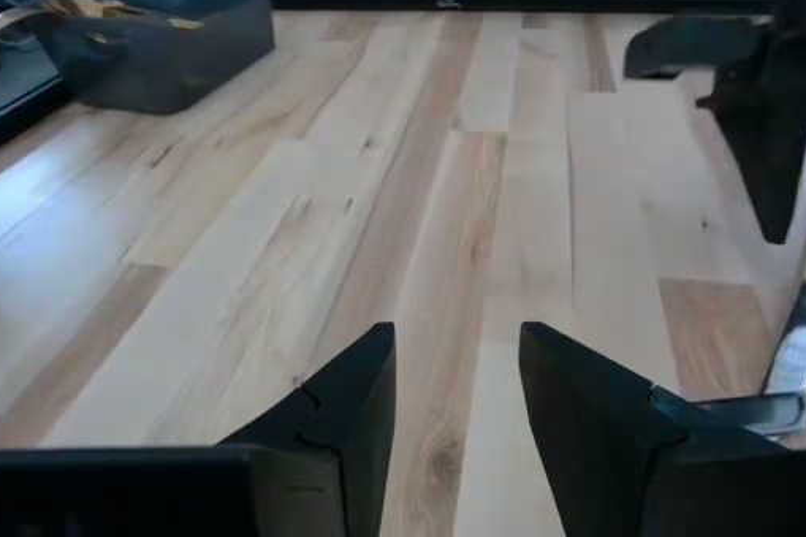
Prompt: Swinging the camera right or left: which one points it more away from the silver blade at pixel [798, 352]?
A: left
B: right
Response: A

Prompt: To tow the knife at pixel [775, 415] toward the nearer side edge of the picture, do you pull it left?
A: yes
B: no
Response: B

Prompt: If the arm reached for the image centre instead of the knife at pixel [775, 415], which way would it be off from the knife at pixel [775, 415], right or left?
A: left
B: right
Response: A

